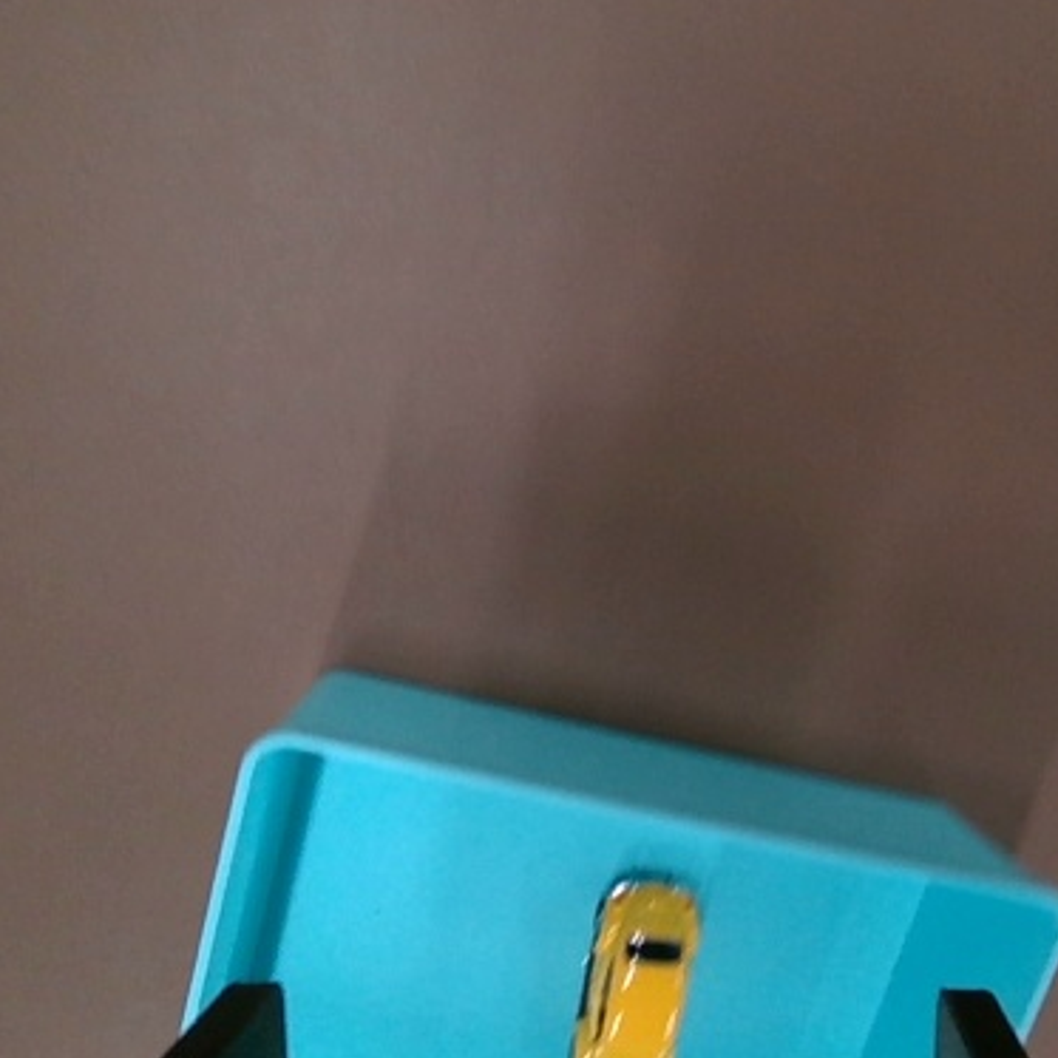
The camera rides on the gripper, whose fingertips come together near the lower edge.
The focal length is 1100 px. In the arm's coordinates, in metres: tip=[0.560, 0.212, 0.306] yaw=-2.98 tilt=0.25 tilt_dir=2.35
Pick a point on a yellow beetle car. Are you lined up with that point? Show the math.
Yellow beetle car: at (633, 979)
Going straight down, the gripper lands at: (548, 541)
Offset right in the picture ≈ 0.025 m
Offset up in the picture ≈ -0.187 m
Picture right, in the arm's axes = (cos(yaw), sin(yaw)) = (cos(-2.98), sin(-2.98)) = (-0.987, -0.161)
Picture up, in the arm's axes = (-sin(yaw), cos(yaw)) = (0.161, -0.987)
Move = offset right × picture right + offset up × picture up = 0.025 × (-0.987, -0.161) + (-0.187) × (0.161, -0.987) = (-0.055, 0.181) m
New position = tip + move = (0.560, 0.212) + (-0.055, 0.181) = (0.505, 0.393) m
Length of the move = √((-0.055)² + 0.181²) = 0.189 m
Lined up (within 0.02 m)? 0.189 ≥ 0.02, so no
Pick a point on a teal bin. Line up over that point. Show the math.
Teal bin: at (622, 761)
Going straight down, the gripper lands at: (548, 541)
Offset right in the picture ≈ 0.023 m
Offset up in the picture ≈ -0.080 m
Picture right, in the arm's axes = (cos(yaw), sin(yaw)) = (cos(-2.98), sin(-2.98)) = (-0.987, -0.161)
Picture up, in the arm's axes = (-sin(yaw), cos(yaw)) = (0.161, -0.987)
Move = offset right × picture right + offset up × picture up = 0.023 × (-0.987, -0.161) + (-0.080) × (0.161, -0.987) = (-0.036, 0.075) m
New position = tip + move = (0.560, 0.212) + (-0.036, 0.075) = (0.524, 0.287) m
Length of the move = √((-0.036)² + 0.075²) = 0.083 m
Lined up before moving (within 0.02 m)? 0.083 ≥ 0.02, so no
